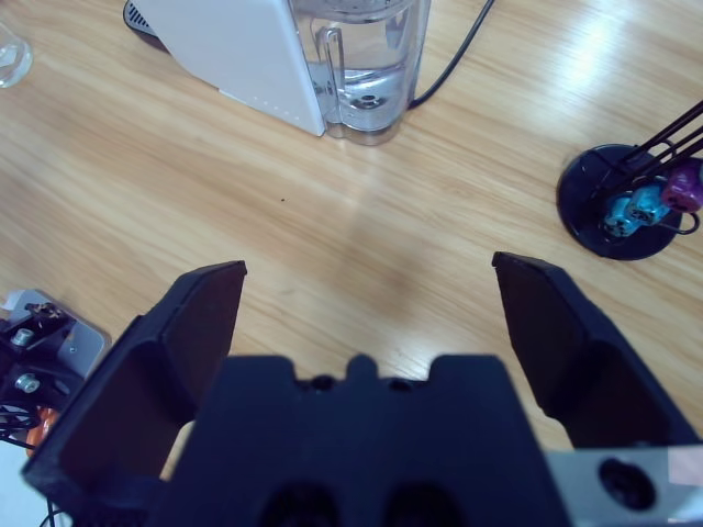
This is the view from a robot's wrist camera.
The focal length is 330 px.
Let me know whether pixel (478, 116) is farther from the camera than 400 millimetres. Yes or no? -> no
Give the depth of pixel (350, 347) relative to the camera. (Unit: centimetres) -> Close to 29.7 centimetres.
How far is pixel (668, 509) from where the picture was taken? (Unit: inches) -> Looks like 1.6 inches.
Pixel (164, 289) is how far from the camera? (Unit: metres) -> Pixel (164, 289) sits about 0.315 metres away.
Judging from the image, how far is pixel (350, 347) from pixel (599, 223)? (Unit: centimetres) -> Close to 24.2 centimetres.
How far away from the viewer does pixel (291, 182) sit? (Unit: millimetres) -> Approximately 325 millimetres.
